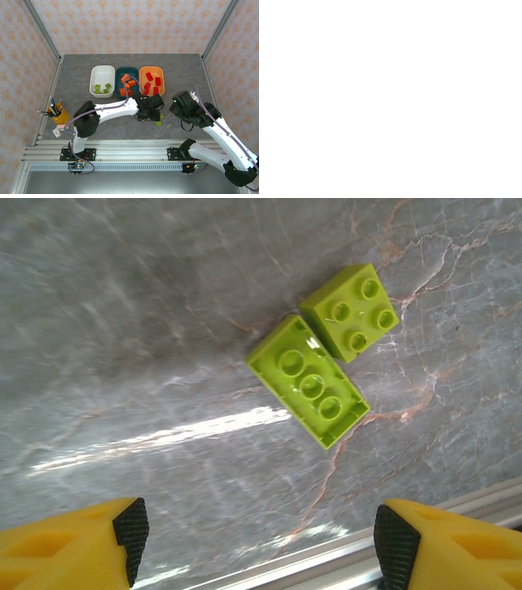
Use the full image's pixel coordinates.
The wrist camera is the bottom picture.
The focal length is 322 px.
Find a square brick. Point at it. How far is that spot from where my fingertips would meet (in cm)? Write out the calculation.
Where the fingertips would meet: at (261, 514), depth ≈ 9.4 cm
Square brick: at (350, 312), depth ≈ 13.6 cm
Forward = object depth − fingertip depth = 13.6 − 9.4 = 4.2 cm
Right of the fingertips ≈ 3.9 cm
Down from the fingertips ≈ -6.9 cm
Distance = √(forward² + right² + down²) = √(4.2² + 3.9² + (-6.9)²) = 9.0 cm
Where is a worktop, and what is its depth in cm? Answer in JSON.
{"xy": [123, 320], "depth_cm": 13.4}
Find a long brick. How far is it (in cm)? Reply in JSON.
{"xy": [309, 380], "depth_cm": 15.6}
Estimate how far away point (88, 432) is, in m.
0.144
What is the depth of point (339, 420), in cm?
16.7
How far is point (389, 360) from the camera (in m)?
0.175
